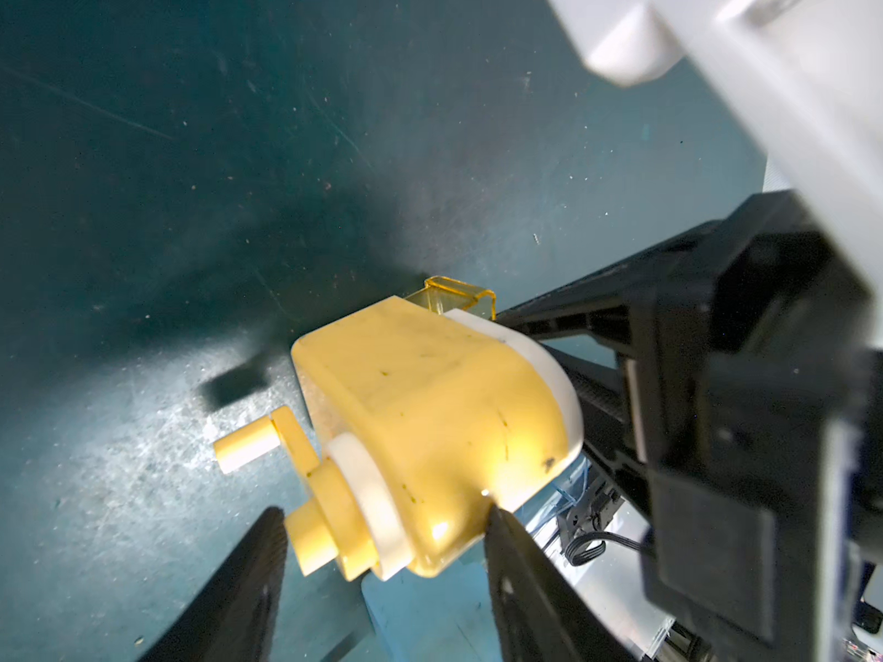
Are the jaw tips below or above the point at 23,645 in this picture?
Above.

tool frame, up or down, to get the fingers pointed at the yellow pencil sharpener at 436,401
Up.

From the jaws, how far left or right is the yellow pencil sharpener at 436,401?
Right: 1.2 cm.

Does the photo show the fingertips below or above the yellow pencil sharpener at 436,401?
Below.

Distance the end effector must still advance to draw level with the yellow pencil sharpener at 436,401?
Roughly 1.1 cm.

